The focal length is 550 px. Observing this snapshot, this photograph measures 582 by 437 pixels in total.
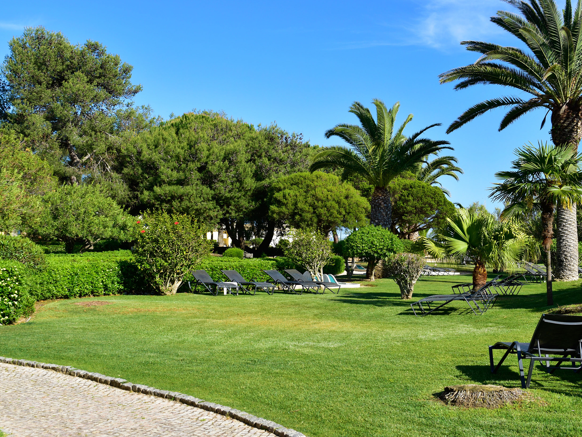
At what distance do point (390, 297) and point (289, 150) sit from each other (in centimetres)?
2630

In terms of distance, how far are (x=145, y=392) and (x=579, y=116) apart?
16.8 m

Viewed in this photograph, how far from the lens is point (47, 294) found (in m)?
15.3

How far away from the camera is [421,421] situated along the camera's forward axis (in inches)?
181

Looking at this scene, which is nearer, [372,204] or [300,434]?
[300,434]

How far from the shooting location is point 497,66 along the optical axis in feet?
58.3

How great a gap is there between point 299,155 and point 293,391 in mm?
36521

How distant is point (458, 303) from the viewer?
14392 millimetres

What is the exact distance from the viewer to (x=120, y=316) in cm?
1209

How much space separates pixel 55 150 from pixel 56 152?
237mm

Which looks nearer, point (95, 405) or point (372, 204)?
point (95, 405)

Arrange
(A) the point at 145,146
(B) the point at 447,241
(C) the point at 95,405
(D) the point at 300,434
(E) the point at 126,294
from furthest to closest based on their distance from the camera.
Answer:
(A) the point at 145,146, (E) the point at 126,294, (B) the point at 447,241, (C) the point at 95,405, (D) the point at 300,434

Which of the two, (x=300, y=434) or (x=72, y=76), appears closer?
(x=300, y=434)

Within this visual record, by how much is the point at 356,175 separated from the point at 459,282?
62.4 ft

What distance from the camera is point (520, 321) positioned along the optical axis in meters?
10.8

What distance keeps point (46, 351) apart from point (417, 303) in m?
8.06

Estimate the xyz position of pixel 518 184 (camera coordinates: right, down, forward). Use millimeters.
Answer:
(5658, -855, 13624)

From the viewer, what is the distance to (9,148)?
27803mm

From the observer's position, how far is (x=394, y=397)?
17.6ft

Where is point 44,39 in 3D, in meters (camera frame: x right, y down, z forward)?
(-18.31, -13.28, 40.43)

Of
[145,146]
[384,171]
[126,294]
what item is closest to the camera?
[126,294]

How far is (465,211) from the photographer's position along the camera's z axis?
47.5ft

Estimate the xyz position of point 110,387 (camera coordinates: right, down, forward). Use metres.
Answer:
(-1.99, 1.87, 6.04)
